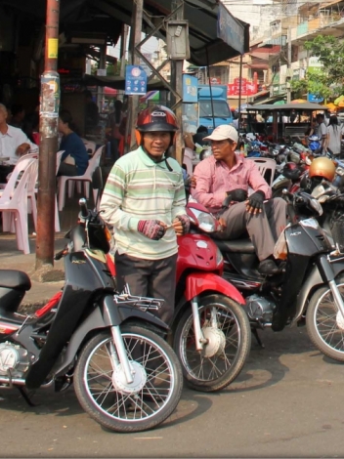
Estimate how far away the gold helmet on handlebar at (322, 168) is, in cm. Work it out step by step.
Endpoints: (308, 168), (336, 168)
Actual size ≈ 24.7 cm
Apparent size = 336 - 308 = 28 px
Focal length ≈ 830 px
Depth = focal length × actual size / apparent size = 830 × 24.7 / 28 = 732.2 cm
